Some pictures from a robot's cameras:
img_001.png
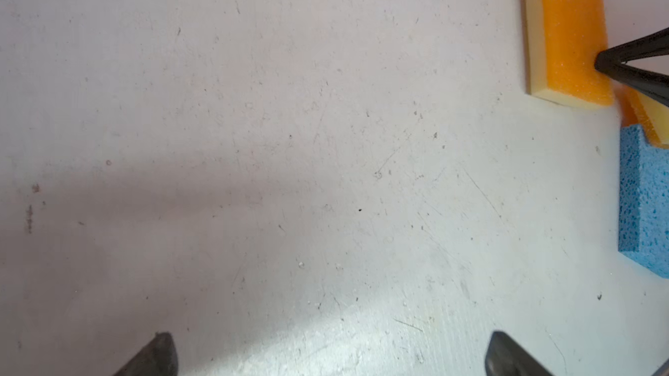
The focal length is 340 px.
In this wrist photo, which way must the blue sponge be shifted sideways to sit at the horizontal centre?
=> left
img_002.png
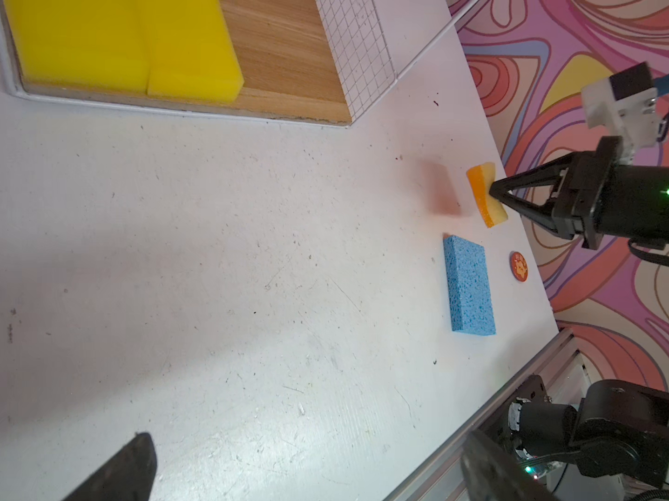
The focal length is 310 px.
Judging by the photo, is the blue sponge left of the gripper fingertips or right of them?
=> right
